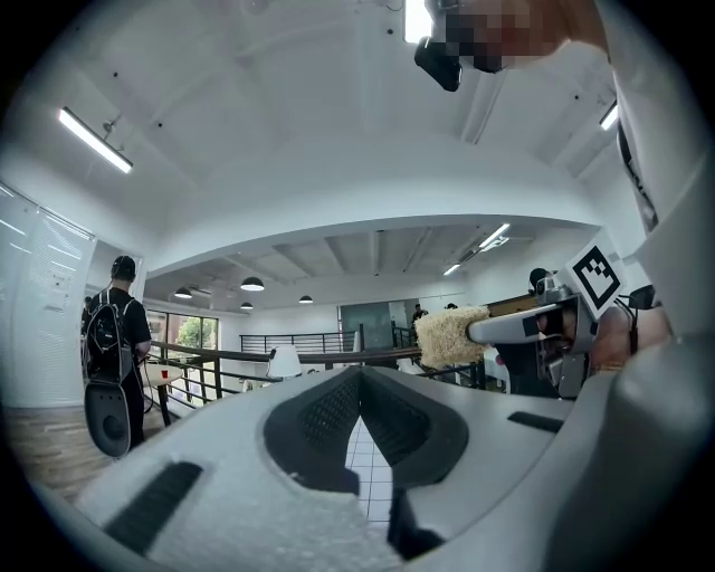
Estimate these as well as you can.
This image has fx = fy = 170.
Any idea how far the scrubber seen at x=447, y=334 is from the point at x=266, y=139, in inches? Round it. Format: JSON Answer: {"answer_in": 117}
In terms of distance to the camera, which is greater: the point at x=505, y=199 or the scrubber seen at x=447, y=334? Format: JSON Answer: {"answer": "point at x=505, y=199"}
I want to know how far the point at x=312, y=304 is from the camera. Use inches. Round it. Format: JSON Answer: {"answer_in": 255}
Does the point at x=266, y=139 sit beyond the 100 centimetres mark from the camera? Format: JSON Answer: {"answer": true}
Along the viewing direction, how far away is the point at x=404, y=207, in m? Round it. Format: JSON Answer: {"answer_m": 1.45}
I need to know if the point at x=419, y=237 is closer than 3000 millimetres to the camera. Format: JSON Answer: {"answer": false}
